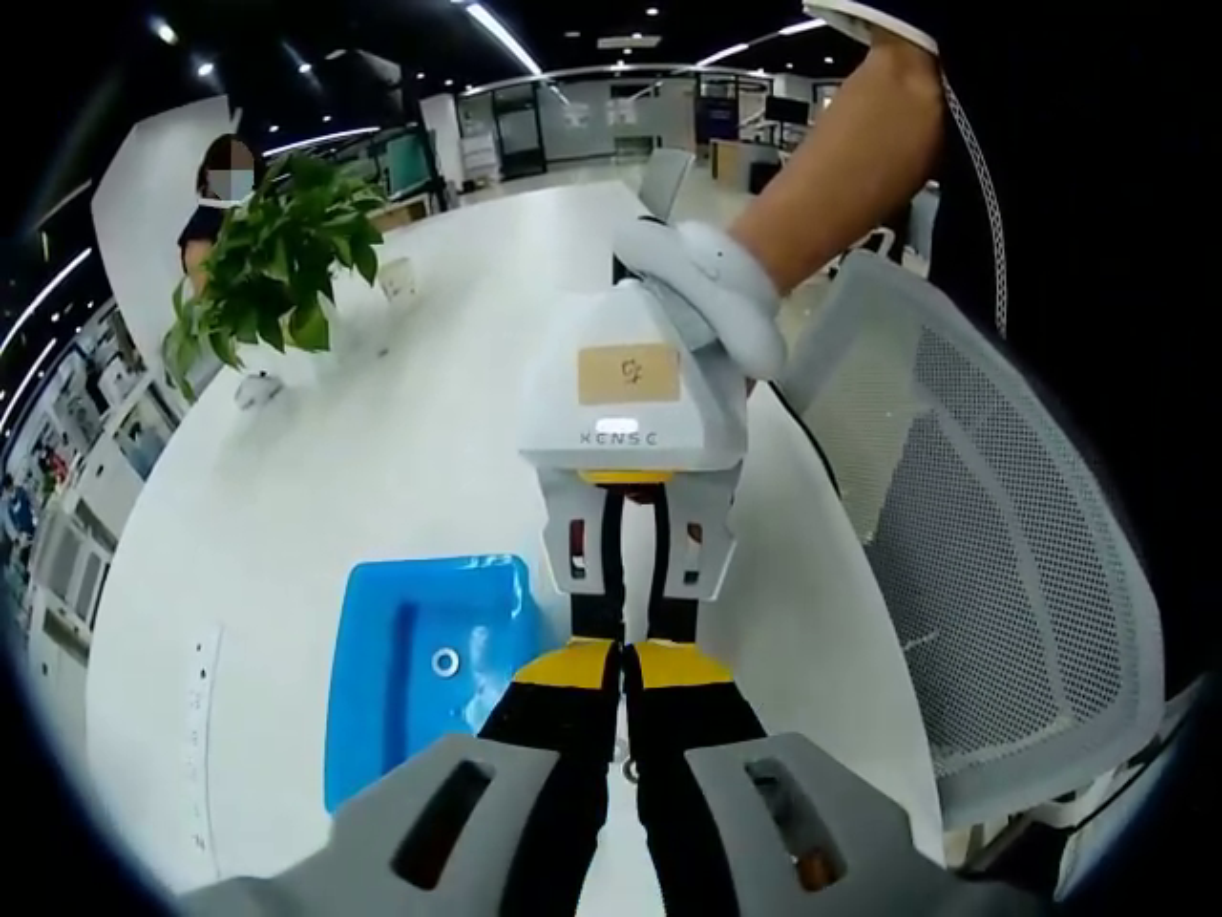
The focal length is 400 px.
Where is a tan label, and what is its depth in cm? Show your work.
Location: (625, 373)
Edge pixels: (578, 375), (677, 372)
Apparent span = sqrt((677 - 578)^2 + (375 - 372)^2) = 99 px
Real span: about 2.5 cm
Distance = focal length * real span / apparent span = 400 * 2.5 / 99 = 10.1 cm
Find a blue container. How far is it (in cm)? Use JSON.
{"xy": [440, 631], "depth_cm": 23.4}
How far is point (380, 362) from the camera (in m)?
0.485
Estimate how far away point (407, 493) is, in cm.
31.9
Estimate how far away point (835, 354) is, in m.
0.328
